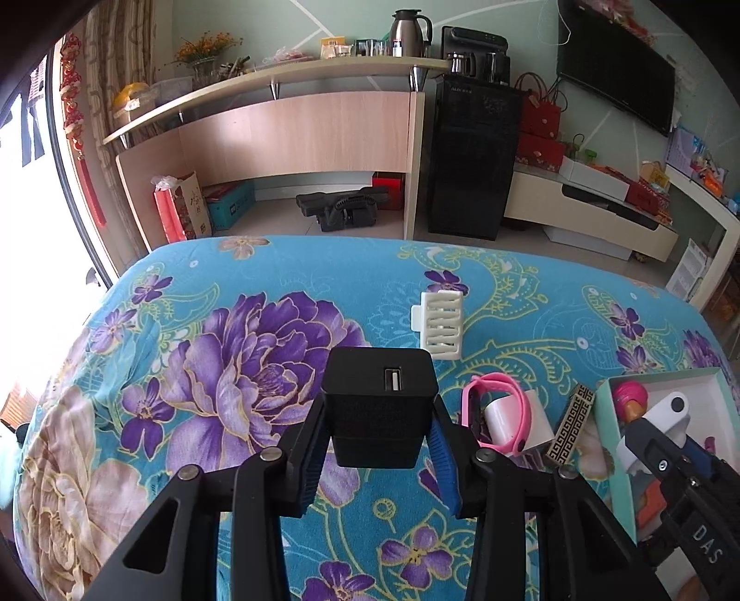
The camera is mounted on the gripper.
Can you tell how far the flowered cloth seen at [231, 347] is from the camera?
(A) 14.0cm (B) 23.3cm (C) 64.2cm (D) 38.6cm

(B) 23.3cm

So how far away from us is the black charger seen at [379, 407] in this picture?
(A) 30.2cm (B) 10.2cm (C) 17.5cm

(B) 10.2cm

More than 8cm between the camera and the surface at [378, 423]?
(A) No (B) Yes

(B) Yes

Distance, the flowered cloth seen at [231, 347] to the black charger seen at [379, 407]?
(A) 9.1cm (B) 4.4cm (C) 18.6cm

(C) 18.6cm

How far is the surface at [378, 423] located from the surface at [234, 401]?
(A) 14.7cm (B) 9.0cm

(A) 14.7cm

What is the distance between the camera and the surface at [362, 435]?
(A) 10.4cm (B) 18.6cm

(A) 10.4cm

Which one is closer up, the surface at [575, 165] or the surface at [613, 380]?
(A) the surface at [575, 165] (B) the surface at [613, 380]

(B) the surface at [613, 380]

